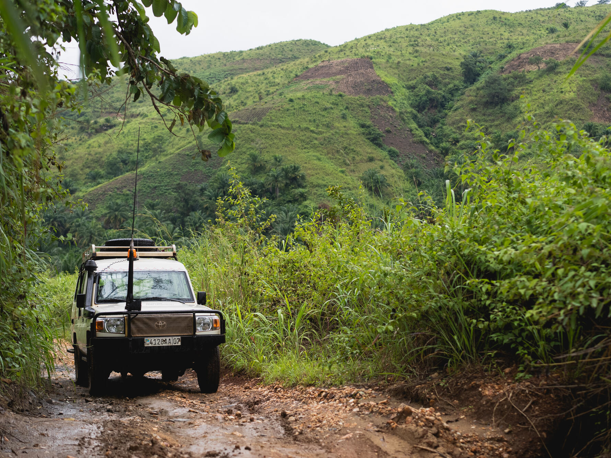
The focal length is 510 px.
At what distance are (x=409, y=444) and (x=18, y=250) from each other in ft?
11.8

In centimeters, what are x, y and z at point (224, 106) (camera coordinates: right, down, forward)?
(-76, -115, 478)

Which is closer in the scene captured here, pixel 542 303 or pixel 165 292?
pixel 542 303

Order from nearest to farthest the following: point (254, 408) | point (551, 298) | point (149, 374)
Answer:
point (551, 298) → point (254, 408) → point (149, 374)

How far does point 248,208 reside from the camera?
997cm

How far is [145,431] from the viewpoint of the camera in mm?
4081

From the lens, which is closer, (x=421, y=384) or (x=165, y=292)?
(x=421, y=384)

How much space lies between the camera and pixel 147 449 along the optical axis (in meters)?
3.57

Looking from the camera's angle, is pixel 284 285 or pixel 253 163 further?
pixel 253 163

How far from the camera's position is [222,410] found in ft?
17.8

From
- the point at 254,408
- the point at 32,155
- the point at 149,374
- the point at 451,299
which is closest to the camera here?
the point at 32,155

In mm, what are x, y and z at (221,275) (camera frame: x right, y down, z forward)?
(-1489, 835, 9128)

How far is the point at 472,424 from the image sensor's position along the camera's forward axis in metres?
3.76

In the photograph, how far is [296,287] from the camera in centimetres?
786

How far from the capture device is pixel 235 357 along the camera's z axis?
760 cm

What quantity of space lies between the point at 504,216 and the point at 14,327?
4.32 m

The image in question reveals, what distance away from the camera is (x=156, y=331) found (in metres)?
6.01

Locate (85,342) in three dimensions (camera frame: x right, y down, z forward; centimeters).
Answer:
(-276, 143, 648)

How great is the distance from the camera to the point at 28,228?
5.13 m

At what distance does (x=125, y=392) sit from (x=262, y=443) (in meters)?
3.34

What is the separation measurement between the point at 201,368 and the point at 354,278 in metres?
2.28

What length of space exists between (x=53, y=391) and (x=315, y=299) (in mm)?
3484

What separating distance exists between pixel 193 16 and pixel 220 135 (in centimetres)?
102
